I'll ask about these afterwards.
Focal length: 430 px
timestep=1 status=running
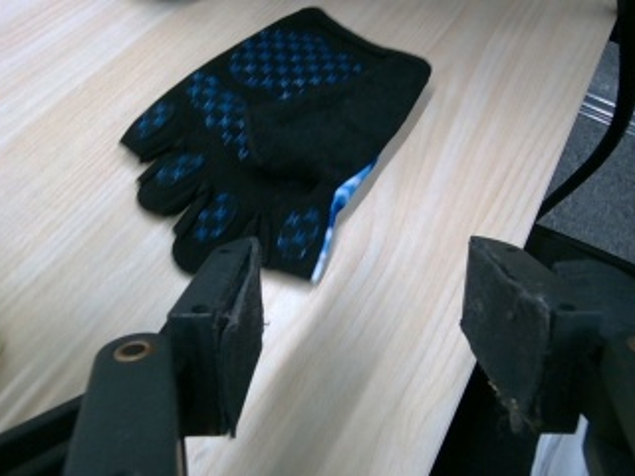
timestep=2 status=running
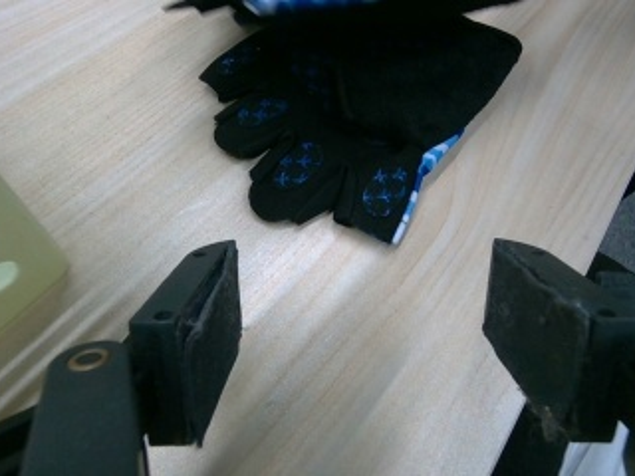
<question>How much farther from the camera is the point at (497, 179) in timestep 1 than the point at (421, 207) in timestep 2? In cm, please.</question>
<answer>2.4</answer>
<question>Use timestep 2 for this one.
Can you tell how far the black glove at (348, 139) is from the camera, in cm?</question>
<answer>14.9</answer>
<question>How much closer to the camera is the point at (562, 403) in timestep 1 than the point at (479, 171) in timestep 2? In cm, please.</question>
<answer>9.0</answer>
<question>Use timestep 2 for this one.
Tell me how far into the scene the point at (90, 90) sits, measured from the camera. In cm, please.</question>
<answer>15.4</answer>
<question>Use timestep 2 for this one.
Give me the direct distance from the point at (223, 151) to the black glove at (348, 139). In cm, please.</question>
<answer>4.3</answer>
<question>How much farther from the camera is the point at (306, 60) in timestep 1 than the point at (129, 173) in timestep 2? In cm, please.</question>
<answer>4.2</answer>
